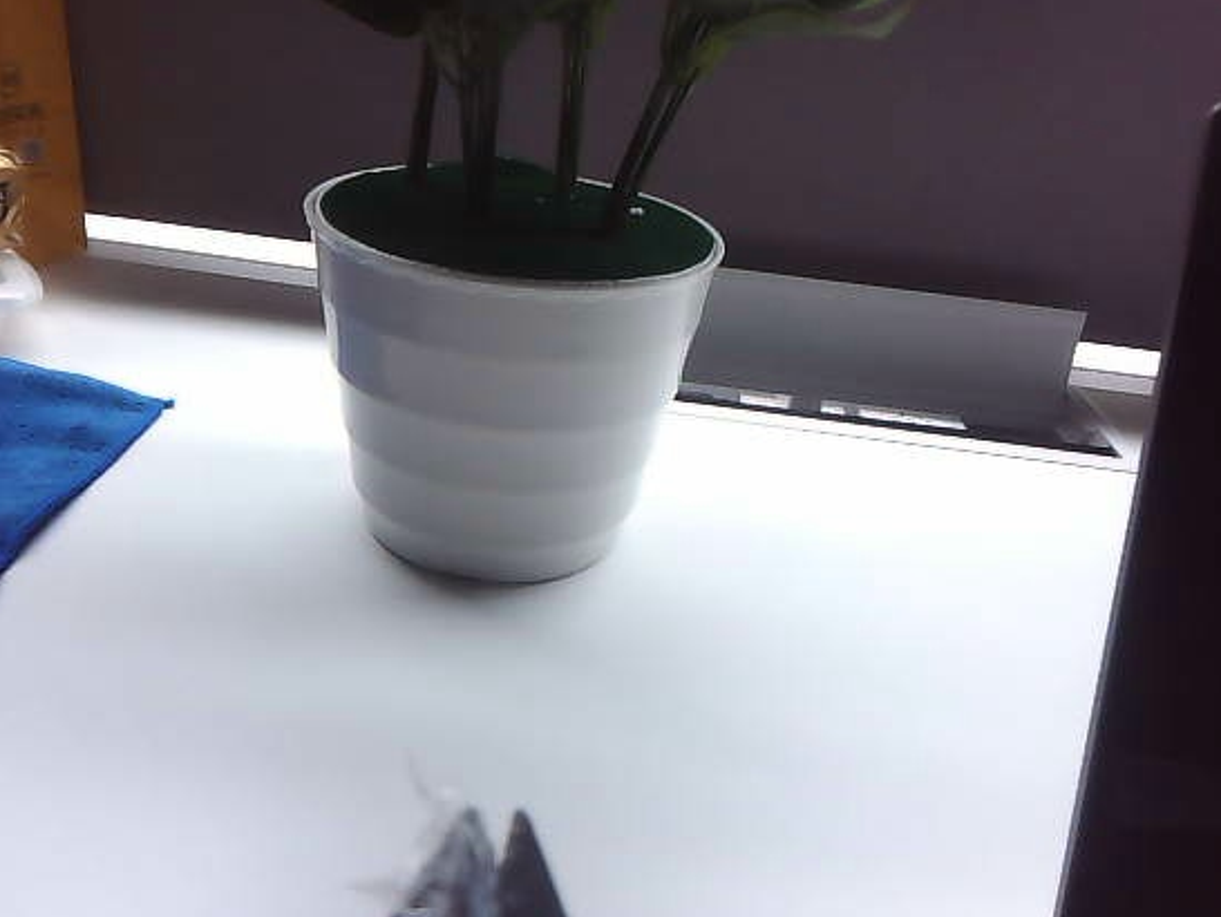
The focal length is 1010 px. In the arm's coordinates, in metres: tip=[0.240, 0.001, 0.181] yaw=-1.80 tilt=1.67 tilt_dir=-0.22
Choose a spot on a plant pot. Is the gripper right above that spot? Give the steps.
Plant pot: pixel (502, 426)
Where the gripper would land: below the image
Offset right in the image ≈ -0.018 m
Offset up in the image ≈ 0.257 m
Image right, in the arm's axes = (cos(yaw), sin(yaw)) = (cos(-1.80), sin(-1.80)) = (-0.227, -0.974)
Image up, in the arm's axes = (-sin(yaw), cos(yaw)) = (0.974, -0.227)
Move = offset right * image right + offset up * image up = -0.018 * (-0.227, -0.974) + 0.257 * (0.974, -0.227) = (0.254, -0.041) m
Goal = tip + move = (0.240, 0.001) + (0.254, -0.041) = (0.494, -0.040) m
Distance to move = sqrt(0.254^2 + (-0.041)^2) = 0.257 m
Lined up (within 0.02 m)? 0.257 >= 0.02, so no
